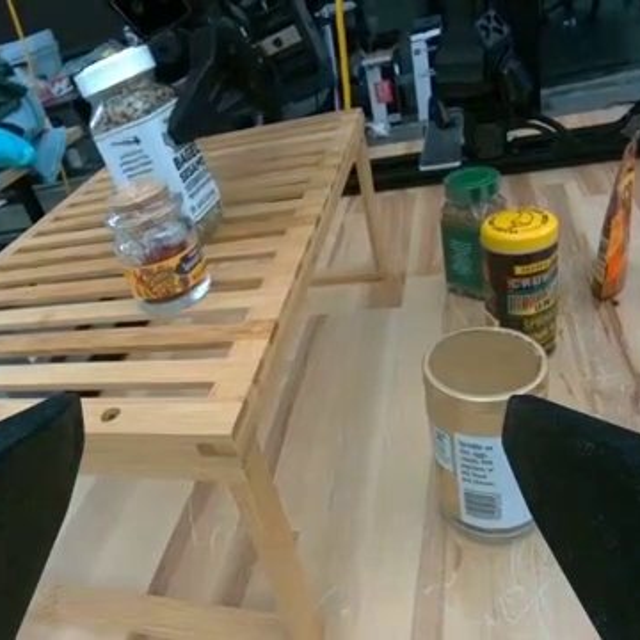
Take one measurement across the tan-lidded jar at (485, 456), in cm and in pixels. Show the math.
Actual span ≈ 12.2 cm
Edges: (485, 328), (485, 539)
Span in the image = 539 - 328 = 211 px
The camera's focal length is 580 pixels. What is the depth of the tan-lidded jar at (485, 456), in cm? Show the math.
Depth = focal length · actual span / span in the image = 580 · 12.2 / 211 = 33.5 cm
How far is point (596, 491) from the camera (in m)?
0.083
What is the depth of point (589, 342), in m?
0.428
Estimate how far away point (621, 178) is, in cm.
42.4
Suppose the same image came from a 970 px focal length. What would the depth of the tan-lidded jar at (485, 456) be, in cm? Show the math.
Depth = focal length · actual span / span in the image = 970 · 12.2 / 211 = 56.1 cm
